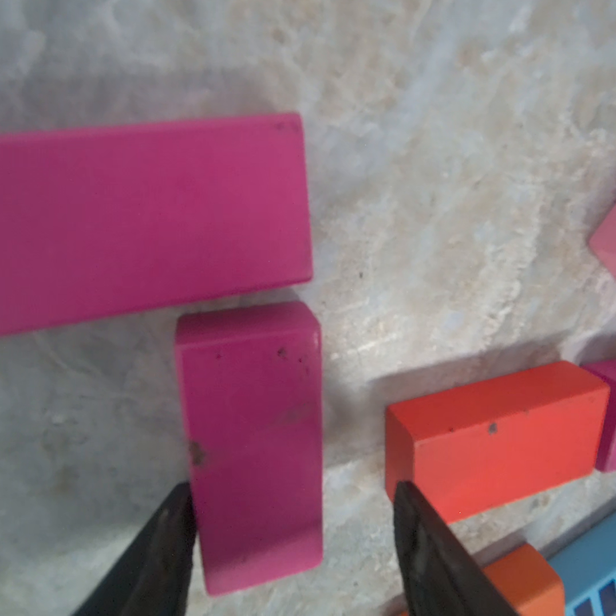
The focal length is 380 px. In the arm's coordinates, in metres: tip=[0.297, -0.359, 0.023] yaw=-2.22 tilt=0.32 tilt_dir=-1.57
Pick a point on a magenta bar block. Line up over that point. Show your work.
Magenta bar block: pixel (94, 228)
Spot straight below the gripper: (297, 496)
Error right in the image ≈ -0.035 m
Error up in the image ≈ 0.066 m
Image right, in the arm's axes = (cos(yaw), sin(yaw)) = (cos(-2.22), sin(-2.22)) = (-0.605, -0.797)
Image up, in the arm's axes = (-sin(yaw), cos(yaw)) = (0.797, -0.605)
Move = error right * image right + error up * image up = -0.035 * (-0.605, -0.797) + 0.066 * (0.797, -0.605) = (0.074, -0.012) m
New position = tip + move = (0.297, -0.359) + (0.074, -0.012) = (0.371, -0.371) m
Distance to move = sqrt(0.074^2 + (-0.012)^2) = 0.075 m
Already lined up (within 0.02 m)? 0.075 >= 0.02, so no
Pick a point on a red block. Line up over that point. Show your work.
Red block: pixel (498, 434)
Spot straight below the gripper: (297, 496)
Error right in the image ≈ 0.052 m
Error up in the image ≈ 0.011 m
Image right, in the arm's axes = (cos(yaw), sin(yaw)) = (cos(-2.22), sin(-2.22)) = (-0.605, -0.797)
Image up, in the arm's axes = (-sin(yaw), cos(yaw)) = (0.797, -0.605)
Move = error right * image right + error up * image up = 0.052 * (-0.605, -0.797) + 0.011 * (0.797, -0.605) = (-0.023, -0.048) m
New position = tip + move = (0.297, -0.359) + (-0.023, -0.048) = (0.274, -0.407) m
Distance to move = sqrt((-0.023)^2 + (-0.048)^2) = 0.053 m
Already lined up (within 0.02 m)? 0.053 >= 0.02, so no
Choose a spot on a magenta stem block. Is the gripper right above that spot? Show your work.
Magenta stem block: pixel (249, 417)
Spot straight below the gripper: (297, 496)
Error right in the image ≈ -0.011 m
Error up in the image ≈ 0.028 m
Image right, in the arm's axes = (cos(yaw), sin(yaw)) = (cos(-2.22), sin(-2.22)) = (-0.605, -0.797)
Image up, in the arm's axes = (-sin(yaw), cos(yaw)) = (0.797, -0.605)
Move = error right * image right + error up * image up = -0.011 * (-0.605, -0.797) + 0.028 * (0.797, -0.605) = (0.029, -0.008) m
New position = tip + move = (0.297, -0.359) + (0.029, -0.008) = (0.326, -0.367) m
Distance to move = sqrt(0.029^2 + (-0.008)^2) = 0.030 m
Lined up (within 0.02 m)? 0.030 >= 0.02, so no
